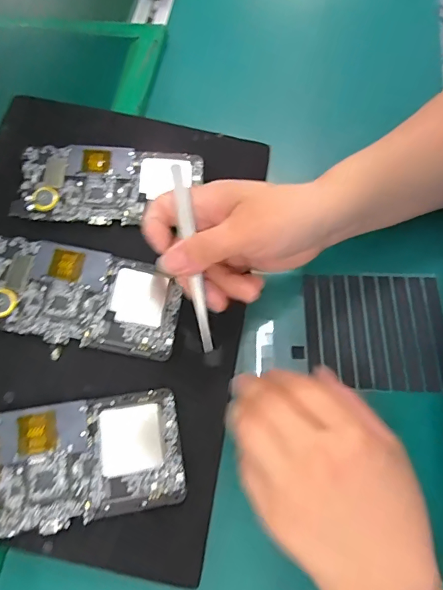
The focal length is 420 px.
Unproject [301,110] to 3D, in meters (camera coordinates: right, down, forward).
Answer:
(0.116, -0.271, 0.606)

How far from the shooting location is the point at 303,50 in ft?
1.758

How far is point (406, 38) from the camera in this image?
0.480 meters

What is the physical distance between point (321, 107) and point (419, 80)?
0.410 ft

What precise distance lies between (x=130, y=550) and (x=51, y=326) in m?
0.157

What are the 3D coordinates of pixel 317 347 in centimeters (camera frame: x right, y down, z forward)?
(7.4, 4.0, 33.8)

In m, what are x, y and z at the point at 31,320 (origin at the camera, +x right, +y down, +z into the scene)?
(-0.141, 0.018, 0.306)

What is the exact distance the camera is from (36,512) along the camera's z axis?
27.1 cm

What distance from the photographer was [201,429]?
305mm

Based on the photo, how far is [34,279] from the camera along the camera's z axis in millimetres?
313

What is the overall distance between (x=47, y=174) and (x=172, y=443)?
0.238 metres

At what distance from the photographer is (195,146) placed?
1.240 feet

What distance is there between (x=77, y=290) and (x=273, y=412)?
6.72 inches

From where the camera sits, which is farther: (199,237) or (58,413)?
(58,413)

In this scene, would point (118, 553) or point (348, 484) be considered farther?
point (118, 553)

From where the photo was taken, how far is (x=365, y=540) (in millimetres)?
216

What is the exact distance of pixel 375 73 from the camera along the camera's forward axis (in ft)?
1.735

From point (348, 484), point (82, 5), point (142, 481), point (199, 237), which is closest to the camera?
point (348, 484)

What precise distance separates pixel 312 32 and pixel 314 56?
3.0cm

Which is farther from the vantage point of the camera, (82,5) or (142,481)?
(82,5)

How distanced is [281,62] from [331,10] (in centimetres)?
8.9

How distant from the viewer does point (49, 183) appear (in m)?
0.339

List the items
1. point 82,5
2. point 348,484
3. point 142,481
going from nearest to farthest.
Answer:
point 348,484 < point 142,481 < point 82,5
